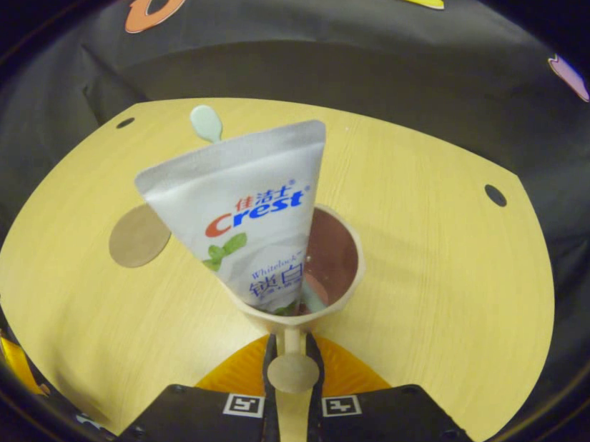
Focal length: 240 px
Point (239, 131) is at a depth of 0.360 m.
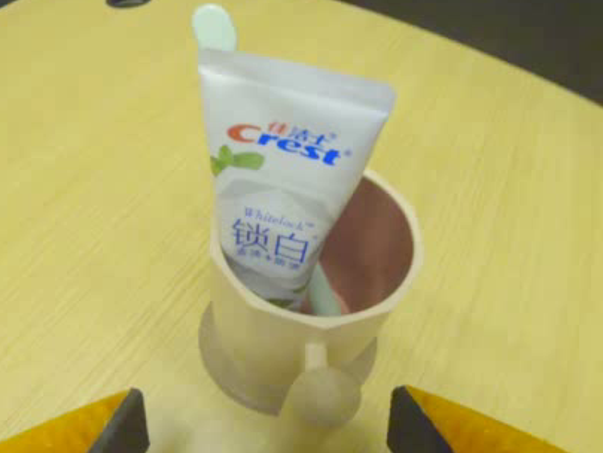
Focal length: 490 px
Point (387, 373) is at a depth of 0.260 m.
